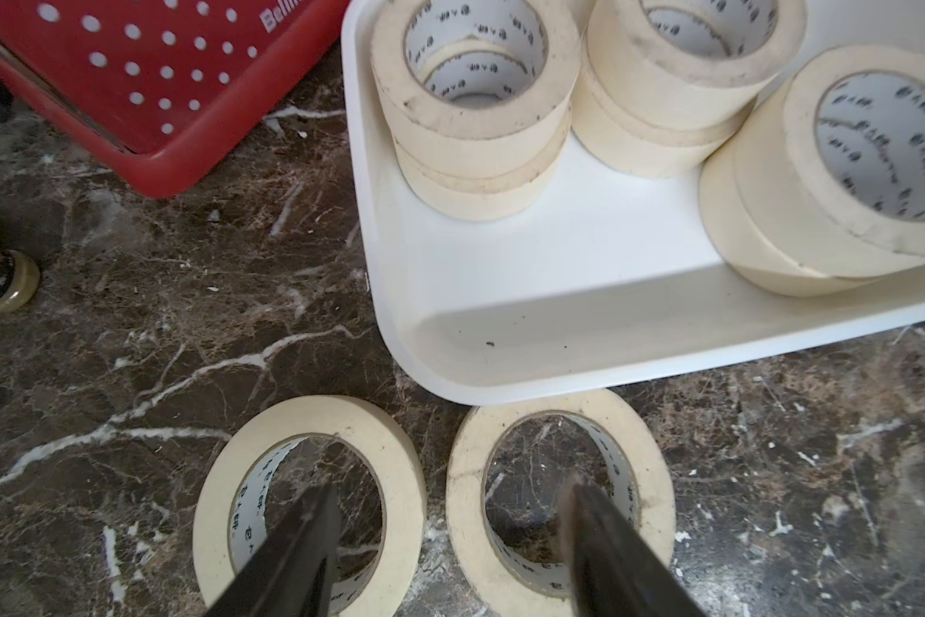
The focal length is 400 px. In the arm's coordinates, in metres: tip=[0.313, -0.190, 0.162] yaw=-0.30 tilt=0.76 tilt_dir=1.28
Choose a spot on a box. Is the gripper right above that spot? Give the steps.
Box: pixel (533, 317)
Going straight down, the gripper lands at: (453, 450)
Gap right in the image ~ 0.052 m
Gap up in the image ~ 0.072 m
Image right, in the arm's axes = (cos(yaw), sin(yaw)) = (cos(-0.30), sin(-0.30)) = (0.955, -0.296)
Image up, in the arm's axes = (-sin(yaw), cos(yaw)) = (0.296, 0.955)
Move = gap right * image right + gap up * image up = 0.052 * (0.955, -0.296) + 0.072 * (0.296, 0.955) = (0.071, 0.053) m
Goal = tip + move = (0.313, -0.190) + (0.071, 0.053) = (0.384, -0.137) m
Length of the move = sqrt(0.071**2 + 0.053**2) = 0.089 m
Lined up (within 0.02 m)? 0.089 >= 0.02, so no
